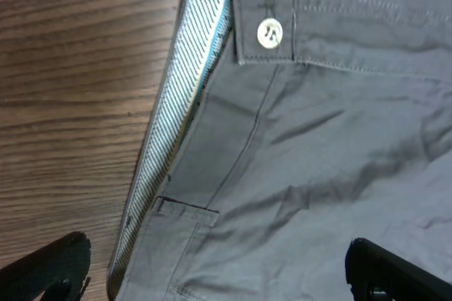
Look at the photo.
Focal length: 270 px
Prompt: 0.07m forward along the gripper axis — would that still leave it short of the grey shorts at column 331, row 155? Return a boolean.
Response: true

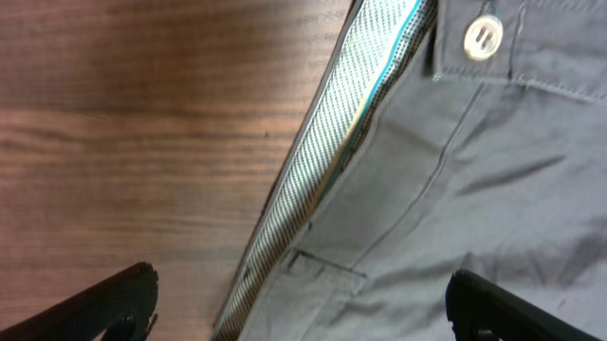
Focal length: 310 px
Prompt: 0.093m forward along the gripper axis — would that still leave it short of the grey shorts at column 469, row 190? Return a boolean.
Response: false

